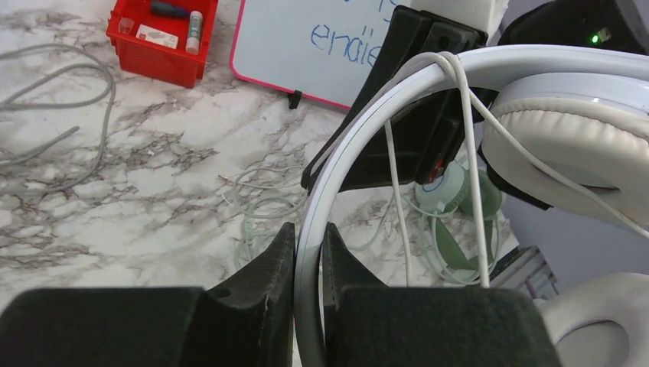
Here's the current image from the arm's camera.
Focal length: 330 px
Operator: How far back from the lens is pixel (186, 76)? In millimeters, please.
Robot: 494mm.
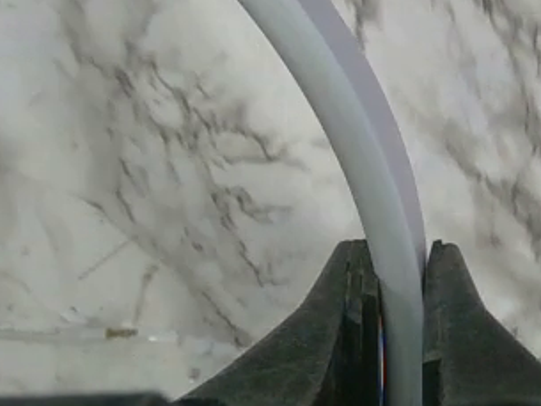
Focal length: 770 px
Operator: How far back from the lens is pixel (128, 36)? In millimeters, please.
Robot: 381mm.
